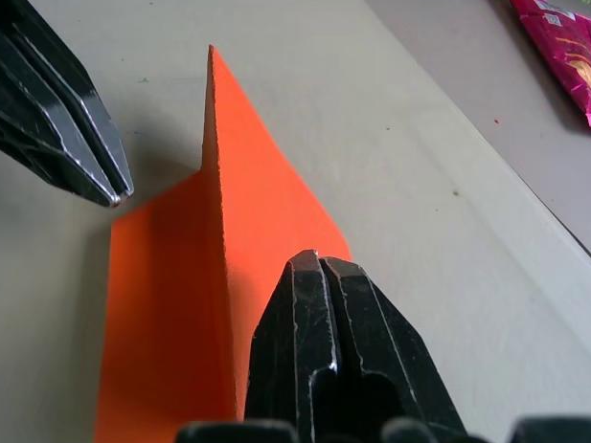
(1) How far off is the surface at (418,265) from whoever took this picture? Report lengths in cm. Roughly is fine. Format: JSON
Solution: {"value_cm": 18}
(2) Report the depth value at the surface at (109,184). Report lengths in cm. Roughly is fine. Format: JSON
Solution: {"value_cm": 11}
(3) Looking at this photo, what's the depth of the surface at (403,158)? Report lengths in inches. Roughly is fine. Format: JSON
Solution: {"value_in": 9}
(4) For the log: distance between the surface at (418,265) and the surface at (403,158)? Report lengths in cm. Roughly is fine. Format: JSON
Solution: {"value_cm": 7}
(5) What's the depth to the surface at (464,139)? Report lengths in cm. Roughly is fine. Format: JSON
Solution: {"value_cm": 25}
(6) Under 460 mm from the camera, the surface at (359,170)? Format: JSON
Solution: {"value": true}
